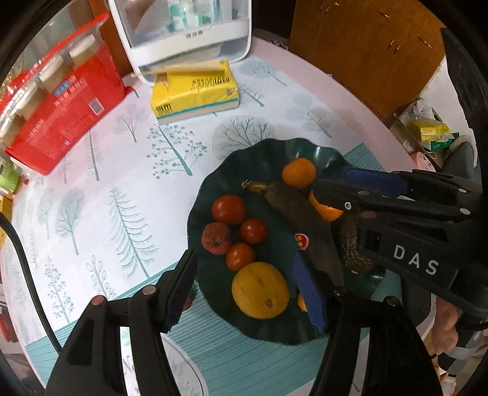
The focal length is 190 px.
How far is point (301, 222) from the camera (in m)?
0.176
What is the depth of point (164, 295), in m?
0.075
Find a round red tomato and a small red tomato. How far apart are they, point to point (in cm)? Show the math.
Round red tomato: at (241, 255), depth ≈ 17.8 cm
Small red tomato: at (253, 230), depth ≈ 18.5 cm
Difference in the image plane ≈ 2.6 cm
Depth difference = 18.5 - 17.8 = 0.7 cm
Distance = √(difference in the image plane² + depth difference²) = √(2.6² + 0.7²) = 2.7 cm
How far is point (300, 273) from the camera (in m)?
0.106
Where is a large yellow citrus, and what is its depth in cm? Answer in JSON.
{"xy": [260, 288], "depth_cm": 14.3}
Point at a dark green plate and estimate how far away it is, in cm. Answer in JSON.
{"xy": [261, 162], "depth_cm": 22.5}
